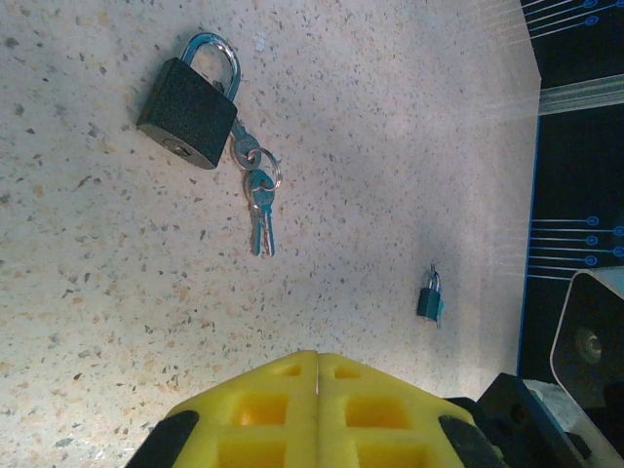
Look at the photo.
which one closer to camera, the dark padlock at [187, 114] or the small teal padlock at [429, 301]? the dark padlock
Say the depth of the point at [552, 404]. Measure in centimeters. ~50.1 centimeters
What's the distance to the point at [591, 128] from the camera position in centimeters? ~72.2 centimeters
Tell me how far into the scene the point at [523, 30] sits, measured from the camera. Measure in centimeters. ~60.9 centimeters
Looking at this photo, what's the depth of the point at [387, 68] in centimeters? ~27.1 centimeters
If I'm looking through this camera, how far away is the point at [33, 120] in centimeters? ~11.1 centimeters
